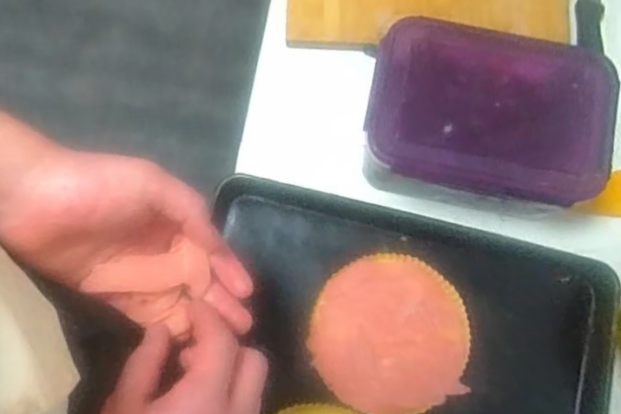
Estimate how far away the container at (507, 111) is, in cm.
60.8
